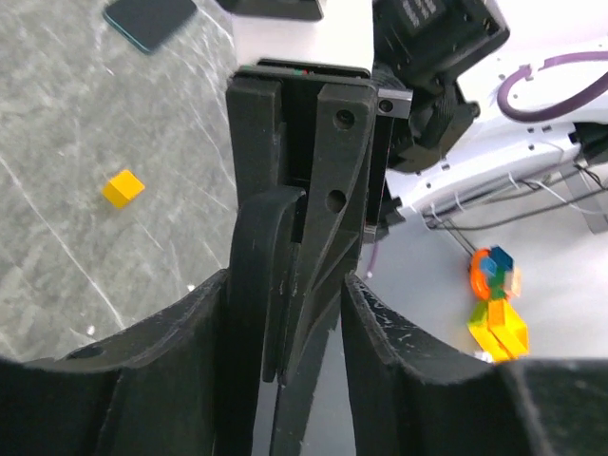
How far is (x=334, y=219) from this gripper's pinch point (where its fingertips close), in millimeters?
33

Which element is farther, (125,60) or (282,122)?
(125,60)

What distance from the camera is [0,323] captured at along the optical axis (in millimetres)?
310

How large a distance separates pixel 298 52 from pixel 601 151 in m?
0.37

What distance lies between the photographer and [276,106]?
0.536 ft

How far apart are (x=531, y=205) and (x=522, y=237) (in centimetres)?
34.4

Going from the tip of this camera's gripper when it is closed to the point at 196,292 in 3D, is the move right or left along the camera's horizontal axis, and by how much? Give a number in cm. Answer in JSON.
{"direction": "left", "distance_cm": 2.5}

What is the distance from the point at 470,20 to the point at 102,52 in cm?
42.2

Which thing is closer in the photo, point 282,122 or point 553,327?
point 282,122

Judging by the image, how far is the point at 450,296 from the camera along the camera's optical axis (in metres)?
0.81

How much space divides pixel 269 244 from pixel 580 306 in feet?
4.72

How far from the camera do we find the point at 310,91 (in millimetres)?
165

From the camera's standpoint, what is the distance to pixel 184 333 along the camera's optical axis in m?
0.09

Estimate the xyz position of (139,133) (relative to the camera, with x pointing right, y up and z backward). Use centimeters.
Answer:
(-18.5, 10.6, -45.9)

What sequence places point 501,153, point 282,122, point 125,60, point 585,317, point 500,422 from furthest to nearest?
point 585,317, point 125,60, point 501,153, point 282,122, point 500,422

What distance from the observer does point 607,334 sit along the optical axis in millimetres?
1314

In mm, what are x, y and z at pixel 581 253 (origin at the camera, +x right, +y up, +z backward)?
(739, -67, -1079)

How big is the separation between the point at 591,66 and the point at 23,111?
49.4 cm

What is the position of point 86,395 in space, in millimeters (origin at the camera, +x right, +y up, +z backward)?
(-26, -20, -50)

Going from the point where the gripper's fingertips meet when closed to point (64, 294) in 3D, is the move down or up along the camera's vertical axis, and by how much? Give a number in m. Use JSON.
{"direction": "down", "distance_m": 0.038}

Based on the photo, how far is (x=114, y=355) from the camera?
0.07m

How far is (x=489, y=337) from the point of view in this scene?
2.605ft

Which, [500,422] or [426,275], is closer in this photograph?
[500,422]

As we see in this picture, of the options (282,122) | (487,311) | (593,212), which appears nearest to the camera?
(282,122)

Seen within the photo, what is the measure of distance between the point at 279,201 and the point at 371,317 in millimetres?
46

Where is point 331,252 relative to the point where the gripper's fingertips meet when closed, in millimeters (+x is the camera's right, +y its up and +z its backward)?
(18, 8, -36)

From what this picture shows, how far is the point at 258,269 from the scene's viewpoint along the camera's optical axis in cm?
11.3
